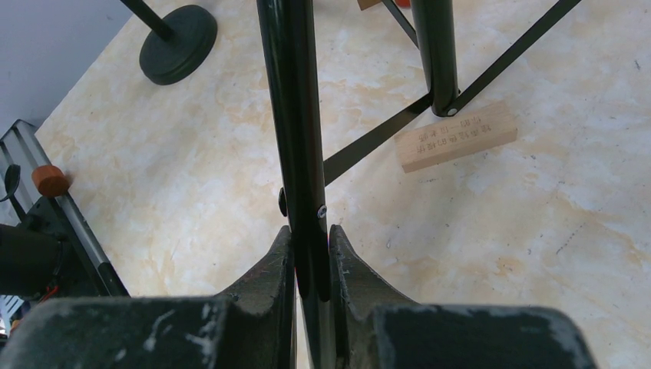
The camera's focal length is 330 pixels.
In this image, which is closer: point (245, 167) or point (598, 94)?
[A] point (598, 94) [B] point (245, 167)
[A]
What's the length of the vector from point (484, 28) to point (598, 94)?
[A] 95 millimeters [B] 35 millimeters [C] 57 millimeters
[A]
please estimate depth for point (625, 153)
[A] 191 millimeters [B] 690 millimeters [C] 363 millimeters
[A]
